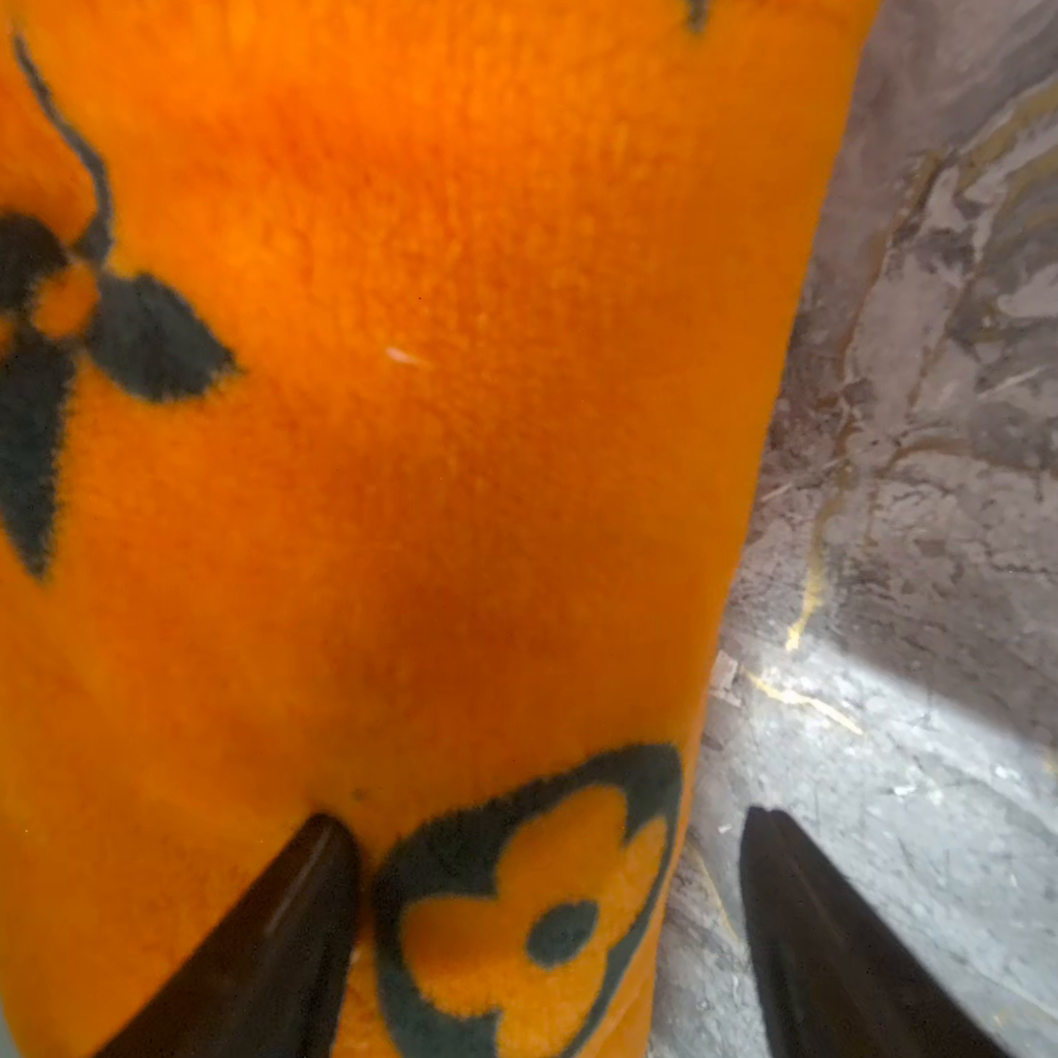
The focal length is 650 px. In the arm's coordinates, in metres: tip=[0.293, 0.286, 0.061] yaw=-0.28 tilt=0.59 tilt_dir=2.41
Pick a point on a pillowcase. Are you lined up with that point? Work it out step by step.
Pillowcase: pixel (367, 405)
Going straight down, the gripper lands at: (566, 846)
Offset right in the image ≈ -0.015 m
Offset up in the image ≈ 0.061 m
Image right, in the arm's axes = (cos(yaw), sin(yaw)) = (cos(-0.28), sin(-0.28)) = (0.961, -0.276)
Image up, in the arm's axes = (-sin(yaw), cos(yaw)) = (0.276, 0.961)
Move = offset right · image right + offset up · image up = -0.015 · (0.961, -0.276) + 0.061 · (0.276, 0.961) = (0.002, 0.063) m
Goal = tip + move = (0.293, 0.286) + (0.002, 0.063) = (0.295, 0.349) m
Length of the move = √(0.002² + 0.063²) = 0.063 m
Lined up (within 0.02 m)? 0.063 ≥ 0.02, so no
